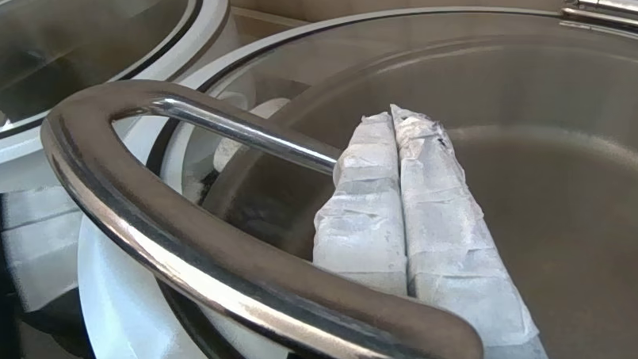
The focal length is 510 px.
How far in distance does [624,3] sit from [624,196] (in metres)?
0.124

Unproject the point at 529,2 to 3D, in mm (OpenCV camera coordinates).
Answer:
(177, -149, 409)

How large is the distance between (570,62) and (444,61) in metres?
0.078

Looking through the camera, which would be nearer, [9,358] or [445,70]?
[9,358]

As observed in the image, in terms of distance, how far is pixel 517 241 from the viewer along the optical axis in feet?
0.945

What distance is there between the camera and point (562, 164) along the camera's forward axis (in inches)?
12.17

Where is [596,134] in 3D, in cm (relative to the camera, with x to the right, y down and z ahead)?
(17.4, -2.8, 30.7)

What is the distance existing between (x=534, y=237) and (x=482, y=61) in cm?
11.5

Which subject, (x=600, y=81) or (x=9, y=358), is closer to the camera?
(x=9, y=358)

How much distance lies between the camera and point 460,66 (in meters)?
0.320

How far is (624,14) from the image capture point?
0.994 feet

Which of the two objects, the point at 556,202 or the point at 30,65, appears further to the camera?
the point at 30,65

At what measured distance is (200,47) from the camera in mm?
424

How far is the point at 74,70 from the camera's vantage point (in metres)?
0.556

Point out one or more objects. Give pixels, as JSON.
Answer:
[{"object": "steel bar handle", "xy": [226, 262]}]

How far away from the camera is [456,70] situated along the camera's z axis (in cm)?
32.1

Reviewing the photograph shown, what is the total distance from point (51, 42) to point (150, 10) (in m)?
0.121

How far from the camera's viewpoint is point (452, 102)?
1.077 feet
